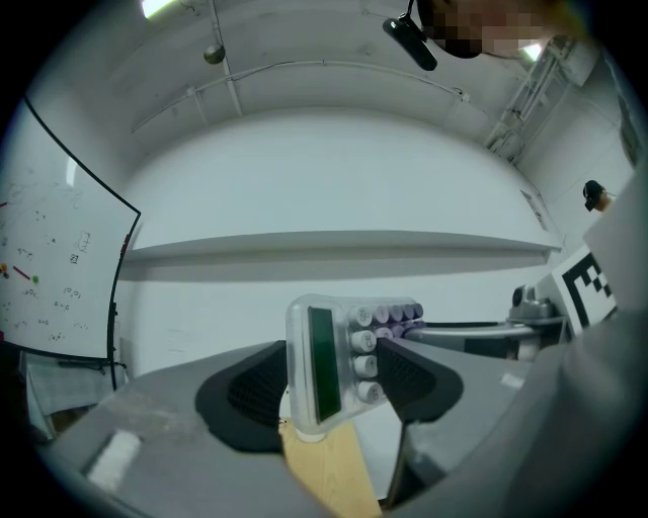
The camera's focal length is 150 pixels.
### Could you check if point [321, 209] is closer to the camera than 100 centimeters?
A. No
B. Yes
B

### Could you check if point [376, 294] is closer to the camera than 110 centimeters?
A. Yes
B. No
A

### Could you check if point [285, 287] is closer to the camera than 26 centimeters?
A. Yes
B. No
B

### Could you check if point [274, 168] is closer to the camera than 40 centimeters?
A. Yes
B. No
B

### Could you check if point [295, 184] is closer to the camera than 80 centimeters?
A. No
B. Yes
B

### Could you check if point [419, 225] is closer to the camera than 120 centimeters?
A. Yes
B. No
A

